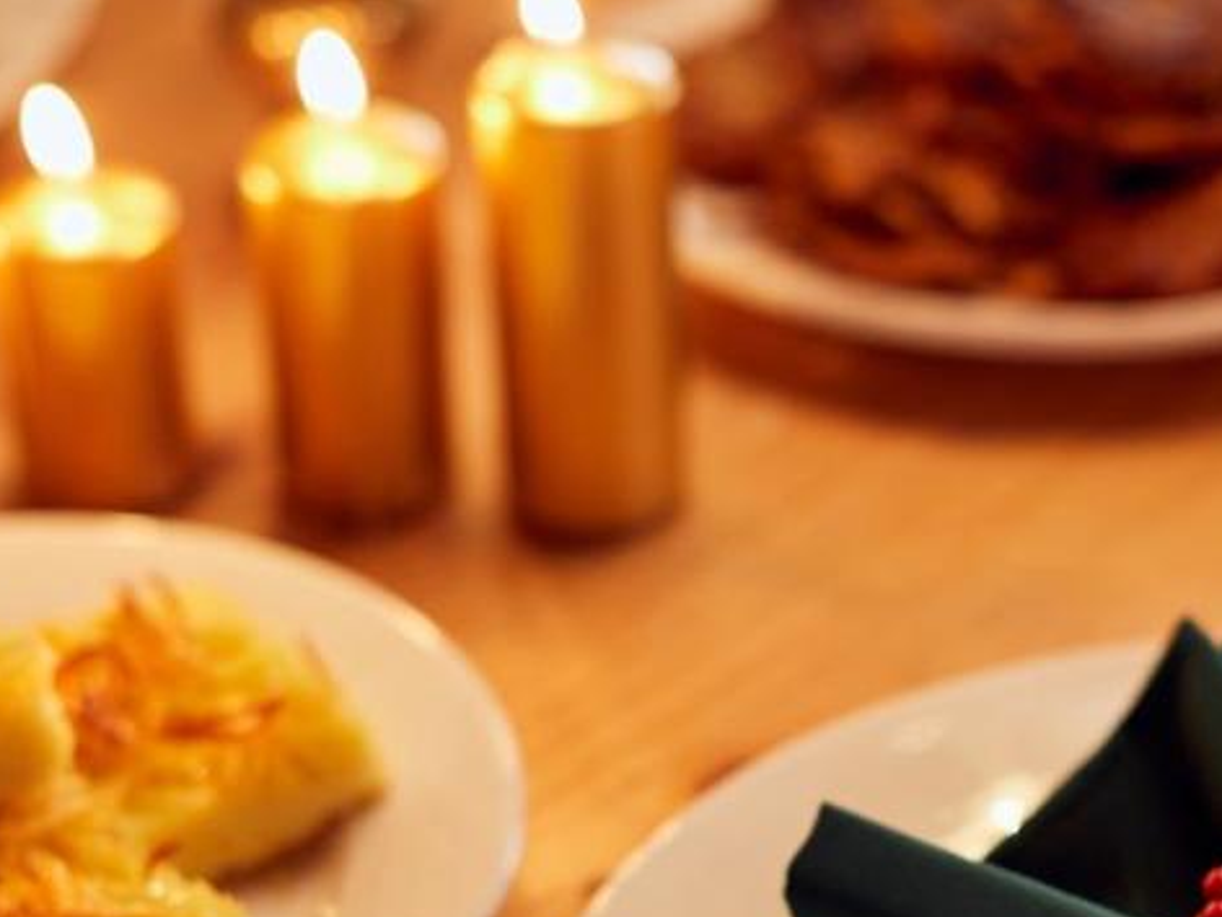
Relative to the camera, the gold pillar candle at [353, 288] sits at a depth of 37.6 in.
